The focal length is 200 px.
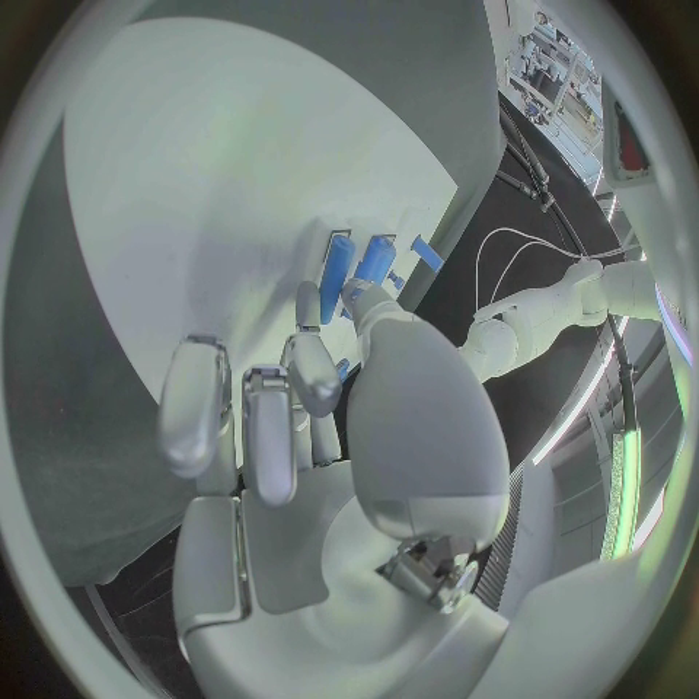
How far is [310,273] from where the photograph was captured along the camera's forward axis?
0.425ft

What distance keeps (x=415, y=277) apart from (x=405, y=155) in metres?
0.319

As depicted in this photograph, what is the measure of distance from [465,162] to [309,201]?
10.70 inches

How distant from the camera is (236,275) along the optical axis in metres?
0.088

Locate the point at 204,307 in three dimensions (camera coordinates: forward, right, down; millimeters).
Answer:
(83, -69, -16)

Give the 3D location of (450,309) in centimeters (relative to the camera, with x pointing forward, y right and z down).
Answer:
(69.5, 42.3, -12.3)

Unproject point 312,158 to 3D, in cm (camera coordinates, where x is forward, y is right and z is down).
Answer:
(7.6, -1.4, -7.2)

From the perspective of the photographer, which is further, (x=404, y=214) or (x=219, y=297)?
(x=404, y=214)

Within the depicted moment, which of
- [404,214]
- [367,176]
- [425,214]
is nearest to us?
[367,176]

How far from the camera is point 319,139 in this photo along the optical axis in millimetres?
71

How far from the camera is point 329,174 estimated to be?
8.9 cm

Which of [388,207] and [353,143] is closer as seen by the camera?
[353,143]

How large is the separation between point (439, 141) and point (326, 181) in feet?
0.451

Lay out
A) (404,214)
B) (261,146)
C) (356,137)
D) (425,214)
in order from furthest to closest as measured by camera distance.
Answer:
(425,214)
(404,214)
(356,137)
(261,146)

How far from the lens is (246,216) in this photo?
0.239 feet

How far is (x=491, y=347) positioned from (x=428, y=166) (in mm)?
256

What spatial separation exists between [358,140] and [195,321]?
11.6 cm

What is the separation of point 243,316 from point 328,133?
0.305 feet

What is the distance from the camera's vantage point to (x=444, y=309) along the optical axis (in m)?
0.709

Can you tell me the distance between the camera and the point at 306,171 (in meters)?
0.079

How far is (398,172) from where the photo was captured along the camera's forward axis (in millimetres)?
126

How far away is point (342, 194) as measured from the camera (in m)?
0.105
